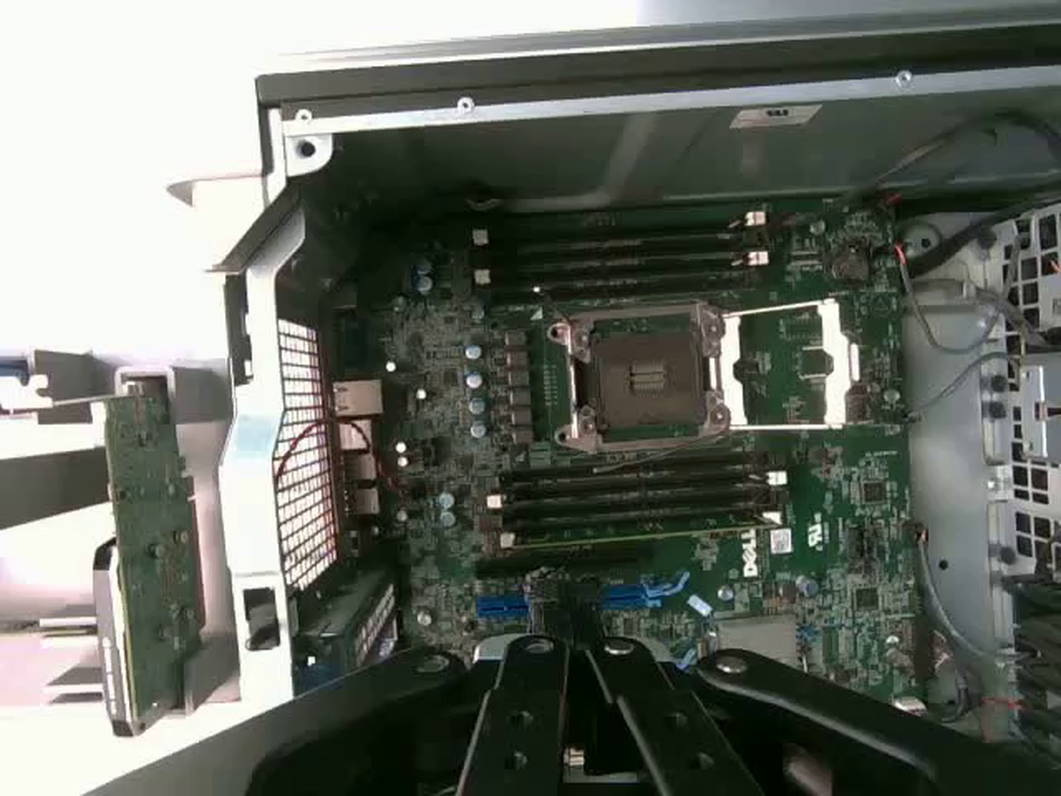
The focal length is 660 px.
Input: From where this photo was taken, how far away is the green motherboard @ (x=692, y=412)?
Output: around 13.8 in
